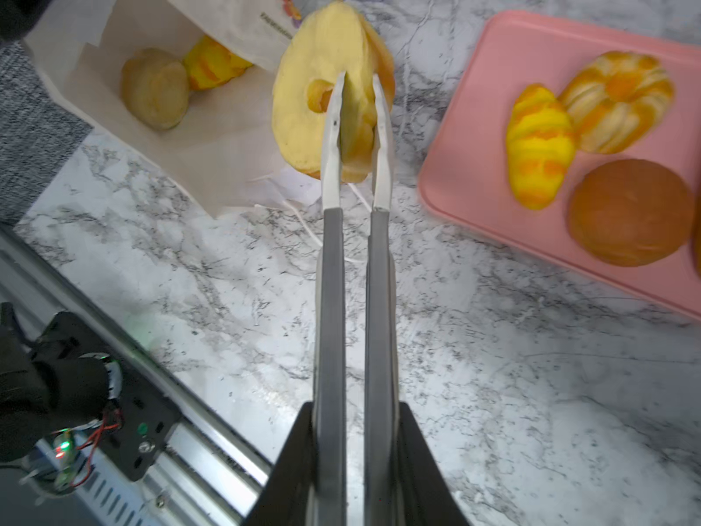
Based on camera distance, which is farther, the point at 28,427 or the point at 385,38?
the point at 385,38

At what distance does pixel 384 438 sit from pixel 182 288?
0.344 meters

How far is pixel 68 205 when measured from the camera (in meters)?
0.405

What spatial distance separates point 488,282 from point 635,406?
15.1 cm

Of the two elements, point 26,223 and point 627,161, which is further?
point 26,223

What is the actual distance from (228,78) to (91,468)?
428 millimetres

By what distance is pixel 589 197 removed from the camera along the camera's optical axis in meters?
0.258

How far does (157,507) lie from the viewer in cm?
29.9

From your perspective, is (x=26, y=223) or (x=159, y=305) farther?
(x=26, y=223)

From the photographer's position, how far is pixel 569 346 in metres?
0.270

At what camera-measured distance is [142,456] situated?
30.5 cm

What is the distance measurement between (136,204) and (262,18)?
0.932 feet

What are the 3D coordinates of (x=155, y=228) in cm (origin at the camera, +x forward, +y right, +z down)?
(37.5, -24.3, -4.1)

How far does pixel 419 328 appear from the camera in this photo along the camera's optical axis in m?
0.295

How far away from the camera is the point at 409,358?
0.955 ft

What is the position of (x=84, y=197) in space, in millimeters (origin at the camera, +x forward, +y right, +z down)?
(404, -357, -83)

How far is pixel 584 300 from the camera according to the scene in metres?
0.276
